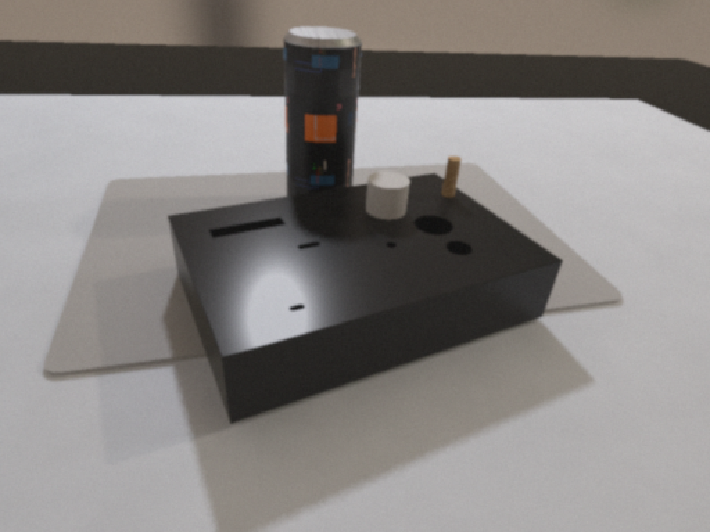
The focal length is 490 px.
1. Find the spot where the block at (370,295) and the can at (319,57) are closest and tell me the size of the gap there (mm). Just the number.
24
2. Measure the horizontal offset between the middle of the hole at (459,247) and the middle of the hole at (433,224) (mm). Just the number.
28
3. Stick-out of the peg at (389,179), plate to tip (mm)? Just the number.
21
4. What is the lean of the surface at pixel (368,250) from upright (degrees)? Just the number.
90
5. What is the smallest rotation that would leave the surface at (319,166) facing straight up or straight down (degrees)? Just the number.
90
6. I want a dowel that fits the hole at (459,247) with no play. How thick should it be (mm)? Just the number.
16
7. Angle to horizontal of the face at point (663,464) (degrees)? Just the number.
0
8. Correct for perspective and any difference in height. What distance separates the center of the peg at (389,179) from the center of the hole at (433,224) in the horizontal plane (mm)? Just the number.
34
